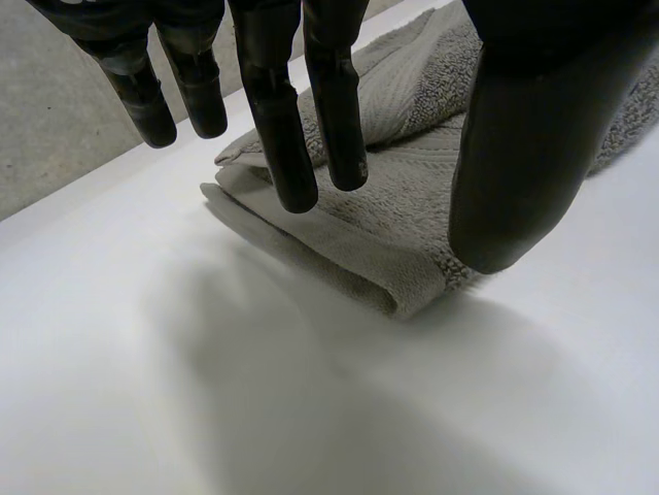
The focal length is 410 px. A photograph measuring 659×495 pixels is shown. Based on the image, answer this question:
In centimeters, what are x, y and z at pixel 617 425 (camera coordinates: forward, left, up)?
(12.3, -8.8, -5.4)

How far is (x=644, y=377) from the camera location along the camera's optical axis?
0.132 m

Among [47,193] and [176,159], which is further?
[47,193]

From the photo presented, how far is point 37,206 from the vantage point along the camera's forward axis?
48.3cm

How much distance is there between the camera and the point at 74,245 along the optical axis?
0.304m

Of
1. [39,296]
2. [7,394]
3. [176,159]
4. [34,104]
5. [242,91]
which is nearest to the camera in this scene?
[7,394]

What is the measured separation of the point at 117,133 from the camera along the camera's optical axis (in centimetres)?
55.6

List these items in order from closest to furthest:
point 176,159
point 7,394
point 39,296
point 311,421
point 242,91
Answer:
point 311,421
point 7,394
point 39,296
point 176,159
point 242,91

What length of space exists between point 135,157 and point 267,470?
0.474m

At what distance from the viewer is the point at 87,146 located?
537mm

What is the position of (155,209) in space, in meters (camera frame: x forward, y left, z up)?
(0.308, 0.133, 0.031)

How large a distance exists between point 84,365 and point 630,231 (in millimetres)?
257

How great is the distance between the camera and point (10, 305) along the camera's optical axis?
258mm

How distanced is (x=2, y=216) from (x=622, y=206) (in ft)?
2.048

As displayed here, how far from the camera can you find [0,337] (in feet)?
0.753

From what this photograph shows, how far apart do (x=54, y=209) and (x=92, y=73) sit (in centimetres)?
20.6

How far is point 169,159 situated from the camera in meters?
0.417

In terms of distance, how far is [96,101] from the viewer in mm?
532

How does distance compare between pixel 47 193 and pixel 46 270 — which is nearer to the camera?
pixel 46 270

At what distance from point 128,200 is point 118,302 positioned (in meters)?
0.158

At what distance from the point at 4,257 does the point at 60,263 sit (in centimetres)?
9.5

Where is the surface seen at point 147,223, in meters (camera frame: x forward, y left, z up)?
(0.292, 0.133, 0.020)

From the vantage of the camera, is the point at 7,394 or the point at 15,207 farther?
the point at 15,207
